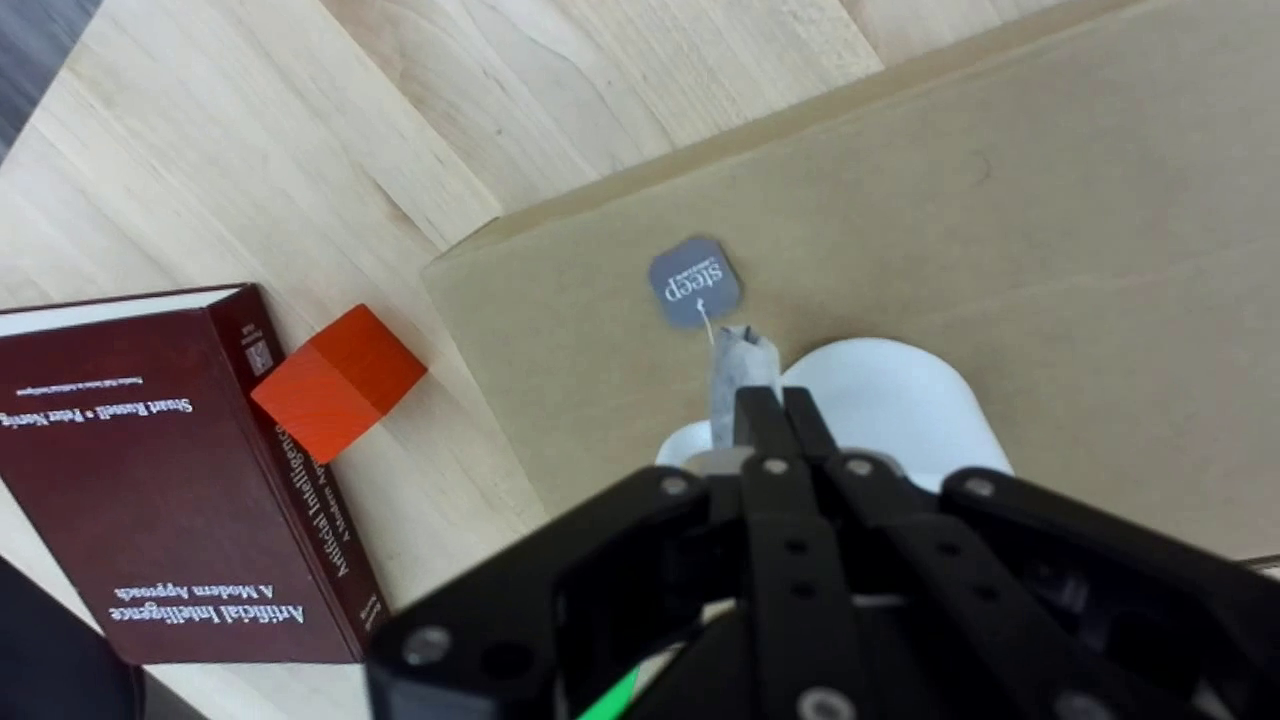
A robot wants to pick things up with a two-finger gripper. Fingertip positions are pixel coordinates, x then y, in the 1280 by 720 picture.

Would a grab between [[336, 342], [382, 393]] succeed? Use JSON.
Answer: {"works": false, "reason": "too_narrow"}

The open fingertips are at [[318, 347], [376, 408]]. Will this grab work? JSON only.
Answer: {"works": false, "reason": "too_narrow"}

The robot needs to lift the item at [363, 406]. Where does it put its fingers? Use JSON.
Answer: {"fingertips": [[297, 320], [396, 433]]}

